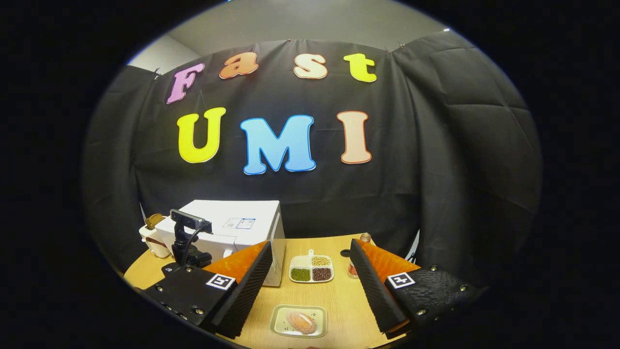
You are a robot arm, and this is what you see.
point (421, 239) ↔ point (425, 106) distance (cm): 76.6
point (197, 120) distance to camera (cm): 60.7
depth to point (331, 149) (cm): 71.9
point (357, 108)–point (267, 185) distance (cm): 63.2
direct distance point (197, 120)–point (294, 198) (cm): 70.9
